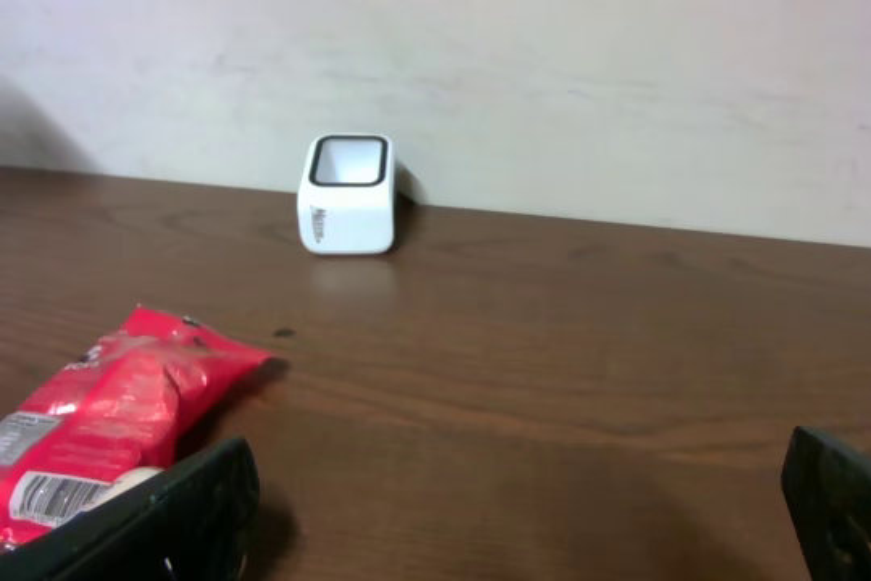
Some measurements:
> Is the pixel column number of the red stick packet at <99, 425> lower than that of the image's centre column?
A: no
B: yes
B: yes
> If we cropped this photo down to only its right half, would the black barcode at <52, 494> still be in it?
A: yes
B: no
B: no
> Which half of the photo should I crop off to keep the red stick packet at <99, 425>, right or left?
A: left
B: right
B: right
